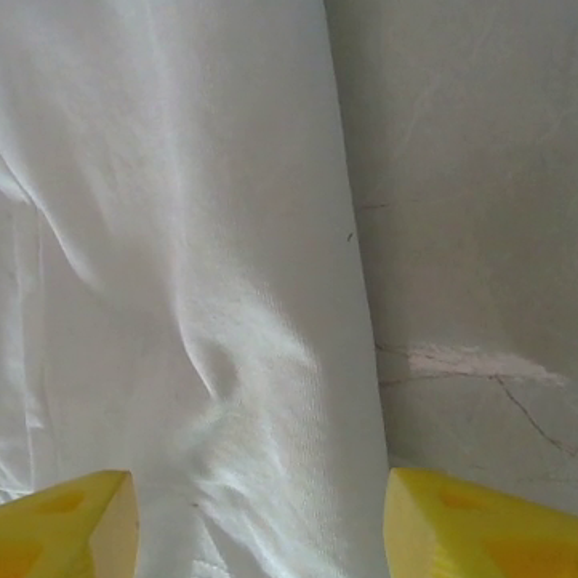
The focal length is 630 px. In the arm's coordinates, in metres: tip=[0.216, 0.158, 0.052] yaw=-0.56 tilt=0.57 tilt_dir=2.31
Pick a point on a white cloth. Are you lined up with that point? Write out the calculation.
White cloth: at (130, 255)
Spot straight below the gripper: (358, 392)
Gap right in the picture ≈ -0.061 m
Gap up in the picture ≈ 0.018 m
Picture right, in the arm's axes = (cos(yaw), sin(yaw)) = (cos(-0.56), sin(-0.56)) = (0.847, -0.531)
Picture up, in the arm's axes = (-sin(yaw), cos(yaw)) = (0.531, 0.847)
Move = gap right · picture right + gap up · picture up = -0.061 · (0.847, -0.531) + 0.018 · (0.531, 0.847) = (-0.042, 0.048) m
Target = tip + move = (0.216, 0.158) + (-0.042, 0.048) = (0.174, 0.206) m
Length of the move = √((-0.042)² + 0.048²) = 0.064 m
Lined up (within 0.02 m)? 0.064 ≥ 0.02, so no
